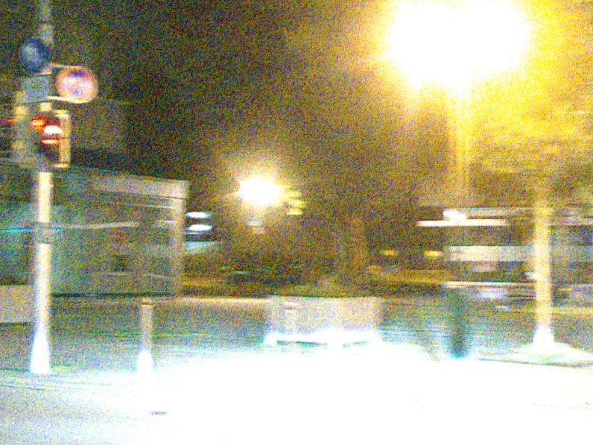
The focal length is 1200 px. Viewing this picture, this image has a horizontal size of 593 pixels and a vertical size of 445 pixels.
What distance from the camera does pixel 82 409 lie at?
11.4 meters

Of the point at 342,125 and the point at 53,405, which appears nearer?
the point at 53,405

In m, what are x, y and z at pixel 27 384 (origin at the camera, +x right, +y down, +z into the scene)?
(-2.89, 1.68, 13.15)

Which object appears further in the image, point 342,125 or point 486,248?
point 486,248

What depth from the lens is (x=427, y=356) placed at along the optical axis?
53.7ft

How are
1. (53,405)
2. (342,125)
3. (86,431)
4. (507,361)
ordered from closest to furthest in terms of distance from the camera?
(86,431), (53,405), (507,361), (342,125)

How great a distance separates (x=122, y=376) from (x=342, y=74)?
2595cm

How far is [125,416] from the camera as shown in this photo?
11.0 metres

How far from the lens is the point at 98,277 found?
3457cm

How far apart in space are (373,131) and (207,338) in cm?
2136

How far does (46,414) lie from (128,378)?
2514 millimetres

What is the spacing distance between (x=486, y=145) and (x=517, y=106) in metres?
0.67

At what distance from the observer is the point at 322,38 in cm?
3416

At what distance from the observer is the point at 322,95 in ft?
118

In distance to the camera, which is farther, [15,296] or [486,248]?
[486,248]

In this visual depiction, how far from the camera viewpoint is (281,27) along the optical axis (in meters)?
39.9

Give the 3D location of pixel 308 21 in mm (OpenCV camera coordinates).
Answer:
(331, -5310, 33692)

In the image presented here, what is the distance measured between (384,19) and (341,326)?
18.7 m

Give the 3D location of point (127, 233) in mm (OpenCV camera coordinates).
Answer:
(-4904, 311, 35362)

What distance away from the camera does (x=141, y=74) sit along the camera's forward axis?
69.5m

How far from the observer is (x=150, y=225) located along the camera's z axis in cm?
3647

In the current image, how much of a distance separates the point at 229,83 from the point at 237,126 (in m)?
1.84

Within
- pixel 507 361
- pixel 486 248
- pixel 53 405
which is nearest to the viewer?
pixel 53 405
